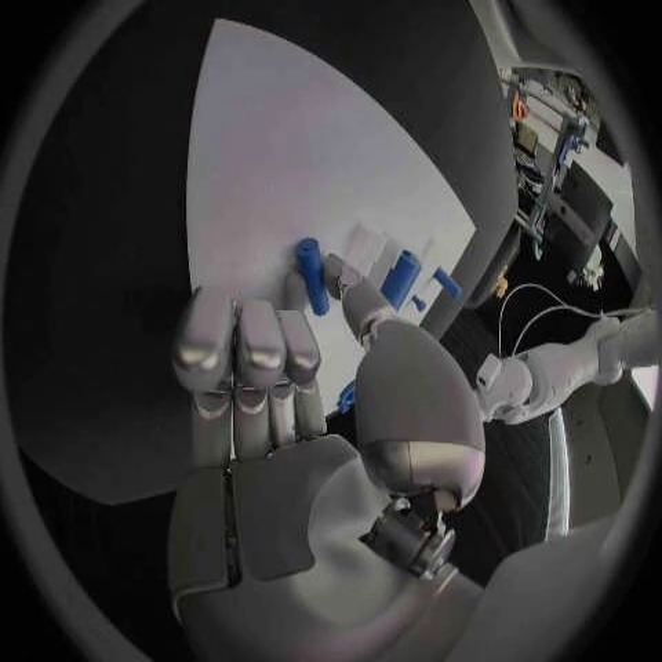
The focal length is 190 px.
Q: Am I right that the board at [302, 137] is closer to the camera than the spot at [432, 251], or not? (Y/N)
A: Y.
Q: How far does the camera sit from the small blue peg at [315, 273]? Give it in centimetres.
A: About 11.8 cm.
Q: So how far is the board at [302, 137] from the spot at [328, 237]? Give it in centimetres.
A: Estimated: 5.6 cm.
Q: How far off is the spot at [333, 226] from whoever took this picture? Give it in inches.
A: That's 4.6 in.
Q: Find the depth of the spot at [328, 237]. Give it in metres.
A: It's about 0.119 m away.
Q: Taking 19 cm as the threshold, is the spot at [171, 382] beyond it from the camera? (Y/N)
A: N.
